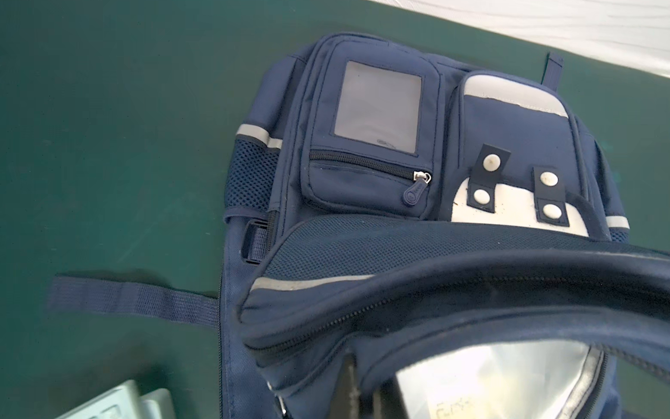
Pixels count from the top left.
**Question:** what depth is the student bag at x=368, y=147 at
**Answer:** 24.9 cm or so.

**Question:** Let me know the depth of point x=468, y=2.
**Answer:** About 36.2 cm.

**Question:** Camera-to-point x=662, y=138 range?
**Answer:** 38.8 cm.

**Question:** Distance of the student bag at x=368, y=147 relative to point x=669, y=49?
**Answer:** Approximately 53.5 cm.

**Question:** What is the depth value of point x=105, y=155?
**Answer:** 28.7 cm, roughly.

**Question:** I need to know which is nearer the camera, point x=226, y=117 or point x=523, y=136.
**Answer:** The nearer one is point x=523, y=136.

**Question:** How distant is point x=105, y=155 from point x=523, y=136?
**Answer:** That's roughly 37.8 cm.

